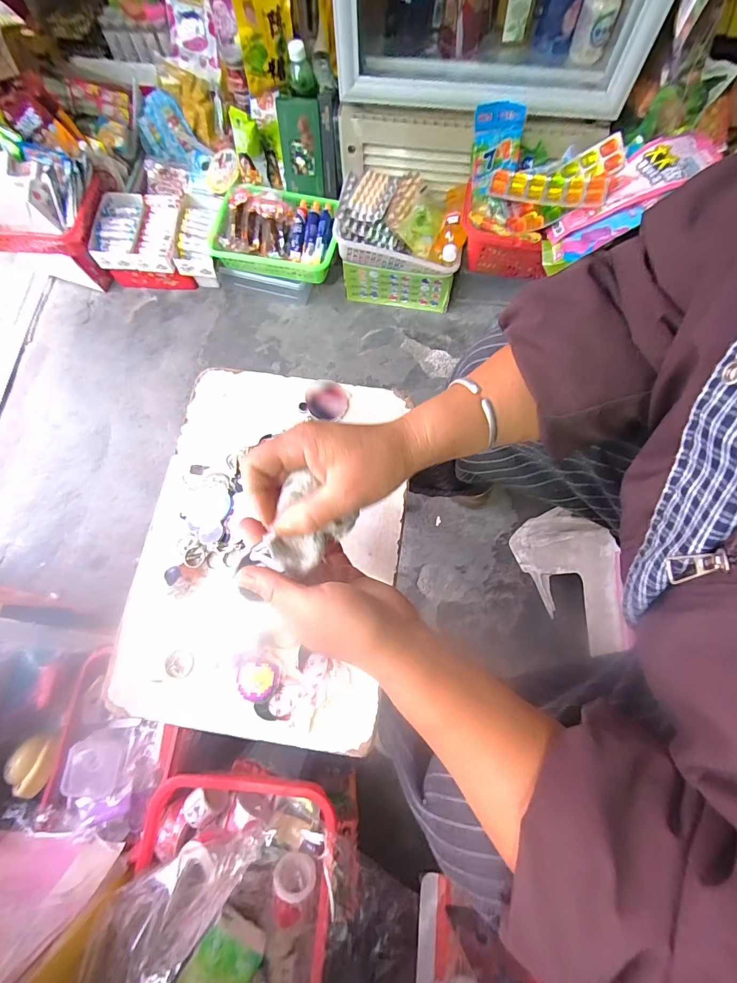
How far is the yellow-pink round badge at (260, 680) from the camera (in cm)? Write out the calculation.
Edges: (236, 681), (279, 681)
Real size ≈ 3.6 cm
Apparent size = 279 − 236 = 43 px
Focal length ≈ 400 px
Distance = focal length × real size / apparent size = 400 × 3.6 / 43 = 33.5 cm
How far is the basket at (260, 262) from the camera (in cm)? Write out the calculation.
Edges: (208, 243), (336, 243)
Real size ≈ 28.4 cm
Apparent size = 336 − 208 = 128 px
Distance = focal length × real size / apparent size = 400 × 28.4 / 128 = 88.8 cm
